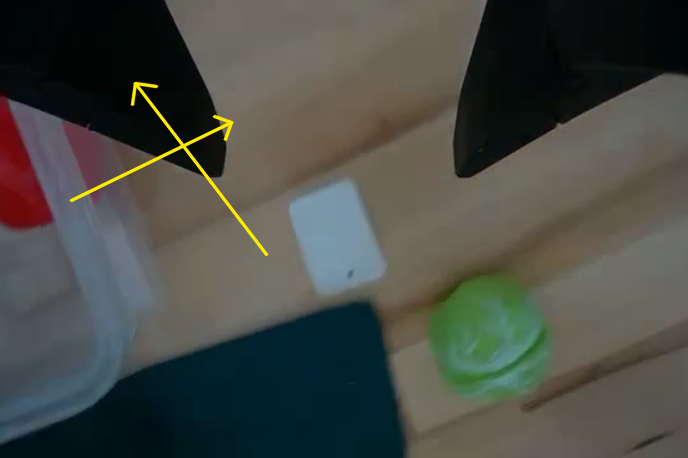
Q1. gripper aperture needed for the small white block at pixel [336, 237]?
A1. 3.7 cm

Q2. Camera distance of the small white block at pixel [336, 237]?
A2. 19.7 cm

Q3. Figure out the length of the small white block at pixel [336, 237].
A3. 5.3 cm

